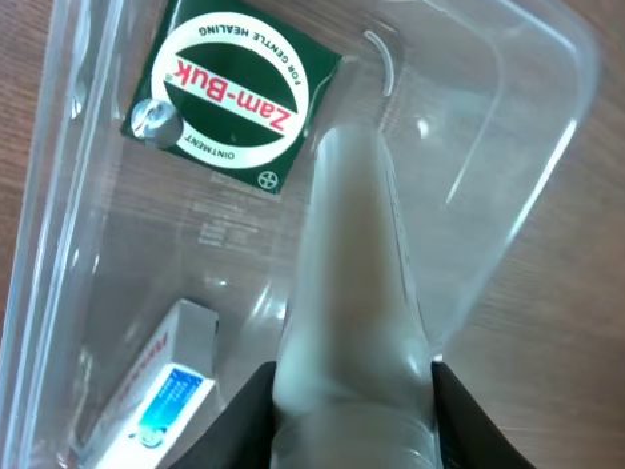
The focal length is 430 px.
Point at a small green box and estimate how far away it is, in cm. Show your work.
Pixel: (240, 69)
Opposite edges: (150, 53), (313, 117)
Size in the image = sqrt((313 - 150)^2 + (117 - 53)^2) = 175 px
Actual size ≈ 6.1 cm
Depth = focal length * actual size / size in the image = 430 * 6.1 / 175 = 15.0 cm
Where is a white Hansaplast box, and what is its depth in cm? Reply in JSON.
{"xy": [168, 381], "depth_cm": 18.2}
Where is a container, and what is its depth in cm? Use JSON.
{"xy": [468, 73], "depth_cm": 22.3}
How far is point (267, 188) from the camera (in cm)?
18.2
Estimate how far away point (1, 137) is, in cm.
16.9
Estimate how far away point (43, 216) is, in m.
0.187
